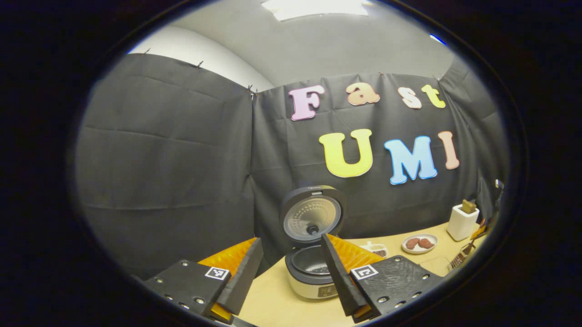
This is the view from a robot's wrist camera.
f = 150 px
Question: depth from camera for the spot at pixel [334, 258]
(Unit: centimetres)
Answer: 9 centimetres

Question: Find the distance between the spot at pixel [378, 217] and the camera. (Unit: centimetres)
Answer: 76 centimetres

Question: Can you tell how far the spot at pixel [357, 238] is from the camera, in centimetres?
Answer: 79 centimetres

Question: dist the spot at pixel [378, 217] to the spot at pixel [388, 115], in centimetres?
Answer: 81 centimetres

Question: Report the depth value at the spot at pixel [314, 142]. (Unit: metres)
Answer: 0.98 metres

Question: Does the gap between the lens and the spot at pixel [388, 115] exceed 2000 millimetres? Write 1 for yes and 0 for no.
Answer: 0

